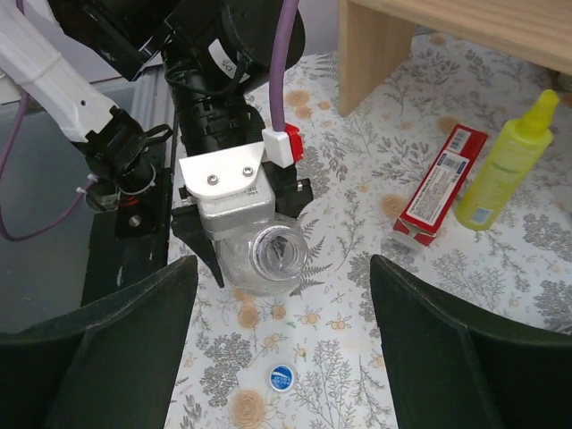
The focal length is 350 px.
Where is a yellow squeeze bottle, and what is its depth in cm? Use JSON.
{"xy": [525, 138], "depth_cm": 33.1}
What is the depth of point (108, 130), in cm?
45.4
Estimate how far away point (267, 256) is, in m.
0.203
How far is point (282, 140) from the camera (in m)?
0.181
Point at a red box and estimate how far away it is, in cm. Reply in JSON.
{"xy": [420, 221], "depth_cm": 44.5}
